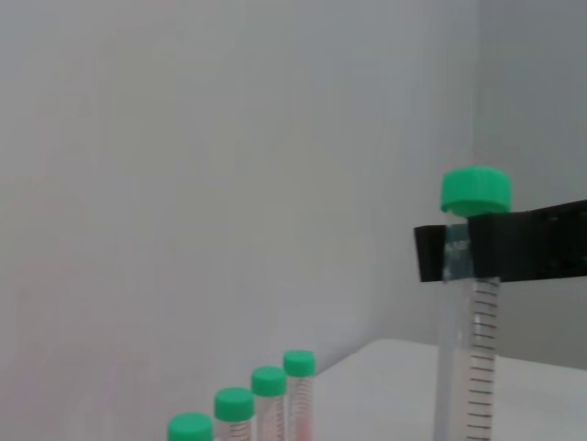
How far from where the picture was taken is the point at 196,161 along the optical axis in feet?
1.84

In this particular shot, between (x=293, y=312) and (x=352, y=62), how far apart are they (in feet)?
1.14

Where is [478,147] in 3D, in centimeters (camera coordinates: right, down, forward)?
(36.6, -14.5, 108.0)

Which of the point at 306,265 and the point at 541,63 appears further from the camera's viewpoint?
the point at 541,63

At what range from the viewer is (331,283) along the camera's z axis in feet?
2.46

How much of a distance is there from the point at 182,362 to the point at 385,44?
1.783ft

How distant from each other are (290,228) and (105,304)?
10.13 inches

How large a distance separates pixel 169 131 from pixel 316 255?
0.27 meters

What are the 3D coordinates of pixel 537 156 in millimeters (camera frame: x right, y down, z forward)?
(452, -120, 1018)

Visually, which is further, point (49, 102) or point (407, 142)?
point (407, 142)

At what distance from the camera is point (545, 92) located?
100.7 centimetres

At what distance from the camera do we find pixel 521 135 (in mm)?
1033

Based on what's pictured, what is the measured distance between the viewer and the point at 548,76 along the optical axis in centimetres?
100.3

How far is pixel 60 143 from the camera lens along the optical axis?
45.0 cm

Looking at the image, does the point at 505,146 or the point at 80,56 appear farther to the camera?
the point at 505,146

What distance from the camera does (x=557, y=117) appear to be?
997mm

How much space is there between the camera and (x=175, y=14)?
0.53 meters

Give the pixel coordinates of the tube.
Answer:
(472,313)
